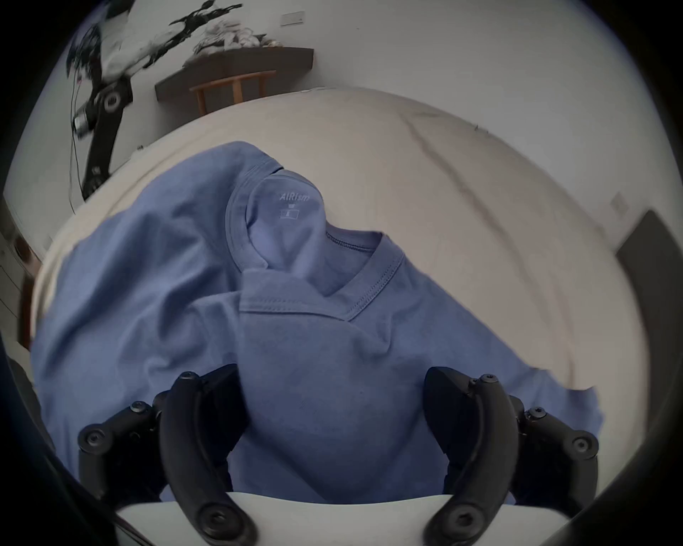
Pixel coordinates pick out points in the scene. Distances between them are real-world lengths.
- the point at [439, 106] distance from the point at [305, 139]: 956 millimetres
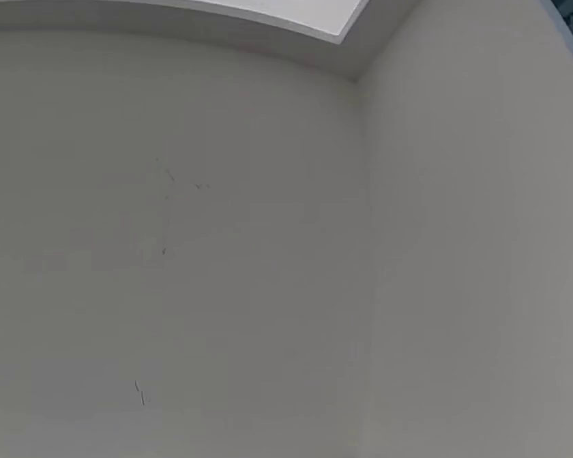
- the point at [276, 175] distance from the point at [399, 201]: 386 millimetres
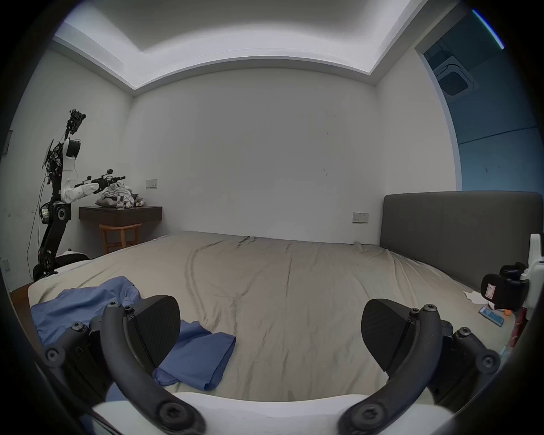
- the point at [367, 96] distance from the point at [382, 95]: 194 millimetres
